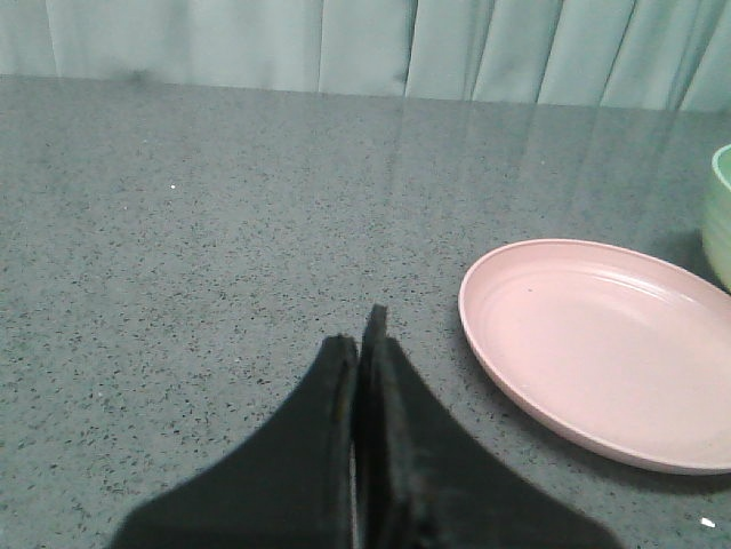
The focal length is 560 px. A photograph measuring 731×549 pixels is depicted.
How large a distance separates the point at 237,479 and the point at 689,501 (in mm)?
284

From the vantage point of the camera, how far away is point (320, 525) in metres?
0.055

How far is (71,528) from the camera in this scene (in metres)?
0.235

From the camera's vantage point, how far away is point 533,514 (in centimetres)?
6.0

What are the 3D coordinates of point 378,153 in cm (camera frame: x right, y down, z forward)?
(1.3, -10.1, 59.3)

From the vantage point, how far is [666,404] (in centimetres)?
32.2

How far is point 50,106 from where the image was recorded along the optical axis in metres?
0.617

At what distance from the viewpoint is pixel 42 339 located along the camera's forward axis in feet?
1.068

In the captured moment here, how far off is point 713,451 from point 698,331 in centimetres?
10.4

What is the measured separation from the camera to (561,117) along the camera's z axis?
749 mm

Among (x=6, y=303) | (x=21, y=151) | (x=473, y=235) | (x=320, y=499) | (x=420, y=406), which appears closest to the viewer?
(x=320, y=499)

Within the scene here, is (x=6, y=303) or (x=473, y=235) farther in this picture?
(x=473, y=235)

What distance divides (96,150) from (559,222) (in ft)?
1.432

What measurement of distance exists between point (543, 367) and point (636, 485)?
79 millimetres

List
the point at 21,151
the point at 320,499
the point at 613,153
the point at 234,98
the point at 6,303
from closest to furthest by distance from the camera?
the point at 320,499 → the point at 6,303 → the point at 21,151 → the point at 613,153 → the point at 234,98

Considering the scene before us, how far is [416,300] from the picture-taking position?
38.6cm

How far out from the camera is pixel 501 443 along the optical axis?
291 millimetres

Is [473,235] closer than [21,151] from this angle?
Yes

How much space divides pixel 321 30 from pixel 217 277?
426mm

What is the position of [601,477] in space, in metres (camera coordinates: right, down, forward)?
(0.116, 0.113, 0.279)

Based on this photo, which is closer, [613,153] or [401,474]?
[401,474]

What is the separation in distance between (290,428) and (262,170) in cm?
47.3

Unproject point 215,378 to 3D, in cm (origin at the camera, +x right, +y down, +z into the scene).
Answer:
(-8.4, 7.1, 31.1)
